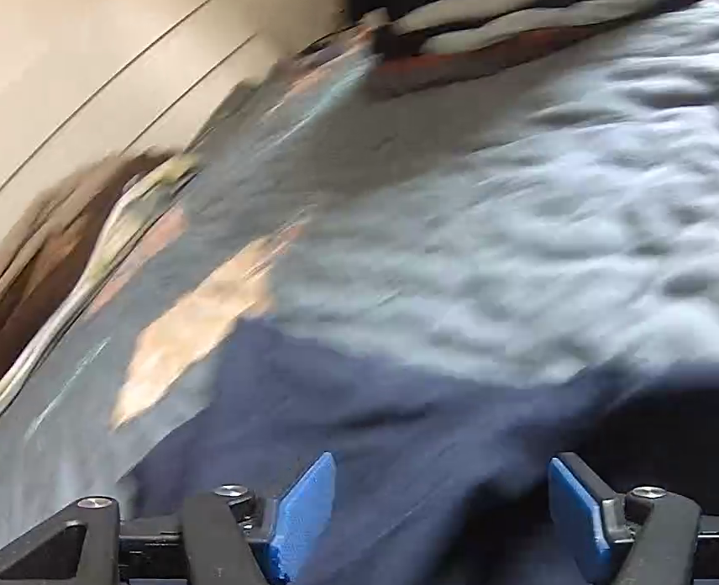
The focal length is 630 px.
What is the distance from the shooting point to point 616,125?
0.313 m

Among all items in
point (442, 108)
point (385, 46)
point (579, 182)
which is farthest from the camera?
point (385, 46)

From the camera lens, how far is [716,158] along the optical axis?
9.37 inches

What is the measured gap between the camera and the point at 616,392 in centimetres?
18.1

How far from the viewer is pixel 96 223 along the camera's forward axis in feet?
3.801

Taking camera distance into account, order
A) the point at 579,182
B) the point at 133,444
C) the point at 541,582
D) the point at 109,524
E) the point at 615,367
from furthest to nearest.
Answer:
1. the point at 133,444
2. the point at 579,182
3. the point at 615,367
4. the point at 541,582
5. the point at 109,524

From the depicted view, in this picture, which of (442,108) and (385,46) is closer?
(442,108)

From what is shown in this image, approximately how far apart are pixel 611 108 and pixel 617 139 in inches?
1.51

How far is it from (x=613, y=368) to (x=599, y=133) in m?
0.169

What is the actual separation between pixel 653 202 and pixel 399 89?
45.4 centimetres

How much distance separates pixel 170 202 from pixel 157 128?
0.452 meters

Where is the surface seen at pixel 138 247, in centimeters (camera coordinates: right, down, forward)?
(-39.9, -8.1, 108.1)

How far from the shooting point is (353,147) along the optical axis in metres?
0.623

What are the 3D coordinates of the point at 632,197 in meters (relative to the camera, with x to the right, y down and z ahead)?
(0.120, -0.043, 0.260)

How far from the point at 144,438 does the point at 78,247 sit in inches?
30.86

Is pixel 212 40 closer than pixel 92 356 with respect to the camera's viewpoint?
No

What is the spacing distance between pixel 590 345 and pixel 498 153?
0.646ft

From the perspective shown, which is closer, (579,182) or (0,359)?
(579,182)

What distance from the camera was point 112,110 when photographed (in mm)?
1478

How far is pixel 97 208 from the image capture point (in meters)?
1.179

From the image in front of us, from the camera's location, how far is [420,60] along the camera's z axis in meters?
0.619

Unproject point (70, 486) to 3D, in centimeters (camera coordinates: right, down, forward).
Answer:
(-25.7, 16.4, 49.1)

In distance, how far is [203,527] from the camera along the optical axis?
0.095 m
